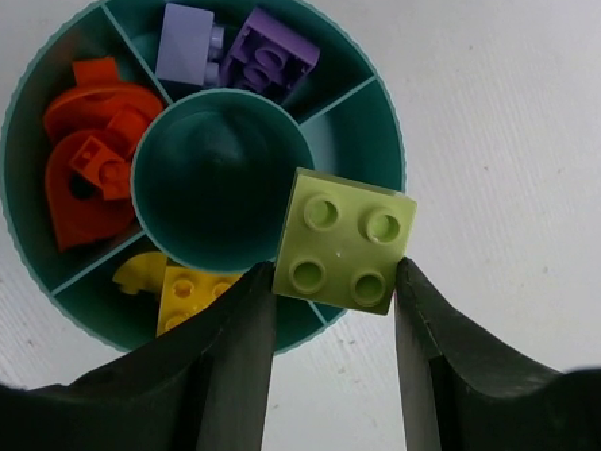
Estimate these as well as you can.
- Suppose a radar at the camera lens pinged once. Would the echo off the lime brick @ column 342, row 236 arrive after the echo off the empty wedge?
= no
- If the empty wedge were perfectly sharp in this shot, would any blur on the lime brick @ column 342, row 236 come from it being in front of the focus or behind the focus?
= in front of the focus
